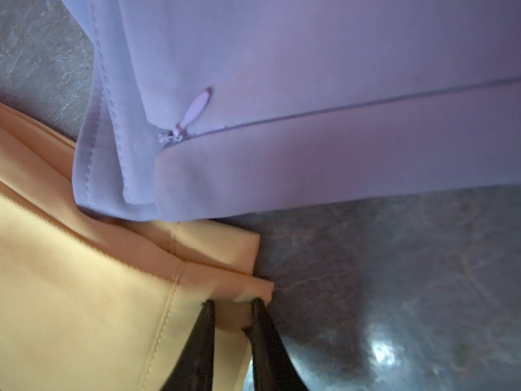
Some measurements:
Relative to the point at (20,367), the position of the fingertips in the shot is higher.
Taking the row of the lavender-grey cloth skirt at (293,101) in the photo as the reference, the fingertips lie below it.
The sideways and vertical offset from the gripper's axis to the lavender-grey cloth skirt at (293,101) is 0.021 m right and 0.080 m up.
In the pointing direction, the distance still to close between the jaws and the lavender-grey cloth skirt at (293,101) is 0.016 m.
